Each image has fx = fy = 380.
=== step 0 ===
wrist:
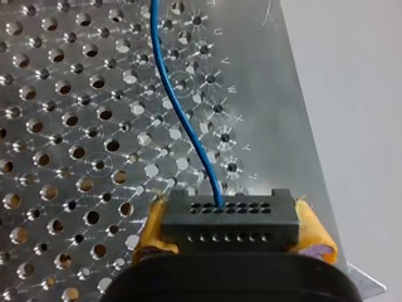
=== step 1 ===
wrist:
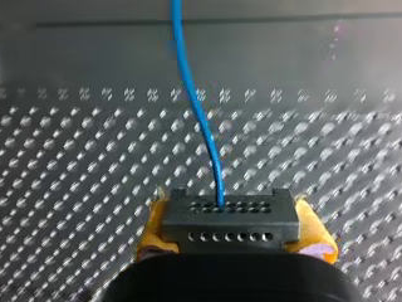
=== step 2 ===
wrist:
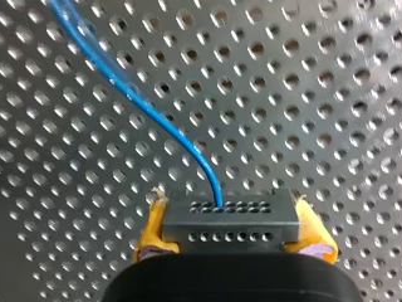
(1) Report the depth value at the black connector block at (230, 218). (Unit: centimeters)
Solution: ~12.1 centimetres
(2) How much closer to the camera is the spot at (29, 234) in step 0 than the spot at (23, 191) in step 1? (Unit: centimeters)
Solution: 14.6 centimetres
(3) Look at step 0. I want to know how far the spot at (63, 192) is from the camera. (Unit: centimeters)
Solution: ~22.8 centimetres
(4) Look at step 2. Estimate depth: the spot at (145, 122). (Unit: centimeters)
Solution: ~25.2 centimetres
